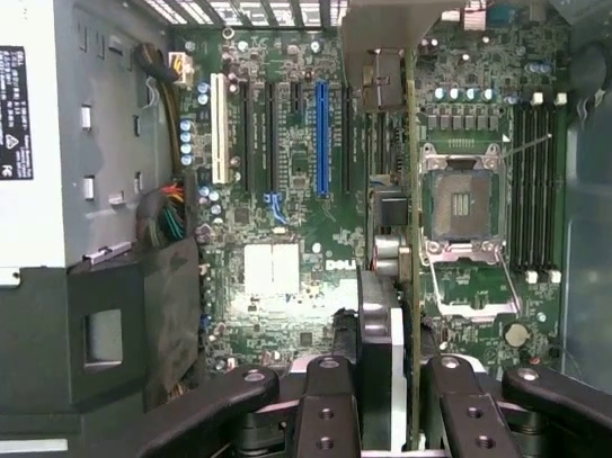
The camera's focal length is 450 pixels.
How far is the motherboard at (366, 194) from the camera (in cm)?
37.5
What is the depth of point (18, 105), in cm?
21.1
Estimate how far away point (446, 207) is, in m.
0.372
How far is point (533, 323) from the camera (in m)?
0.386
